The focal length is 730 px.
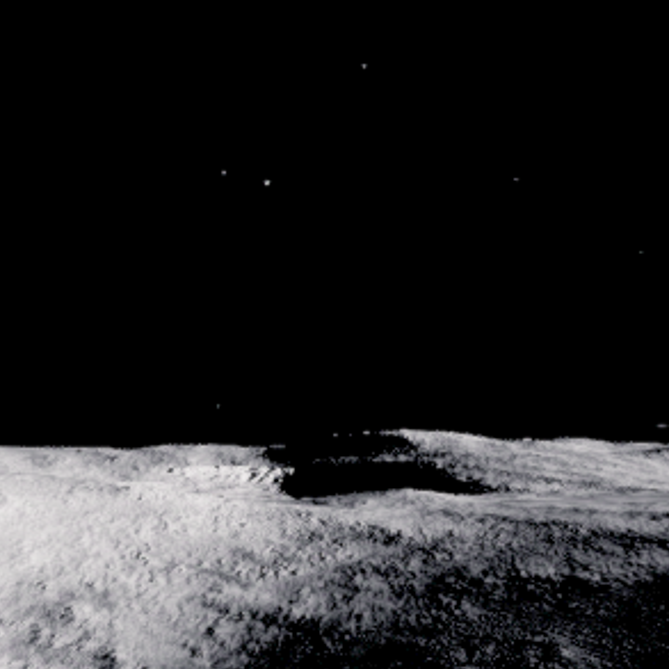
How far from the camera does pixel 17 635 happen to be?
57.7 meters

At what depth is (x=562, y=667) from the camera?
125ft

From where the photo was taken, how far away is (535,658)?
40.9 meters

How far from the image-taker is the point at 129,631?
5937cm

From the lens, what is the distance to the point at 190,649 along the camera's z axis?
184 ft

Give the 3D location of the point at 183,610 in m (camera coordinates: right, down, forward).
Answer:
(-12.81, 24.27, 63.62)

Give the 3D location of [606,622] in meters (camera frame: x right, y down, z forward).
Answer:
(18.48, 19.71, 45.09)

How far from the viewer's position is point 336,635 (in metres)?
55.5

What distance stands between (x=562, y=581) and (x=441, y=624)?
44.7ft

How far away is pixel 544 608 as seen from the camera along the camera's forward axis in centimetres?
5207

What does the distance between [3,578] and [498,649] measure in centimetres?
4503

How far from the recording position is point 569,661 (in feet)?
128

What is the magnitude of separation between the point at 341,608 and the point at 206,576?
54.7 ft

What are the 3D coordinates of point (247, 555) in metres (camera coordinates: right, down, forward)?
(-9.21, 24.63, 80.09)

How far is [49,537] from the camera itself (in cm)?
7752
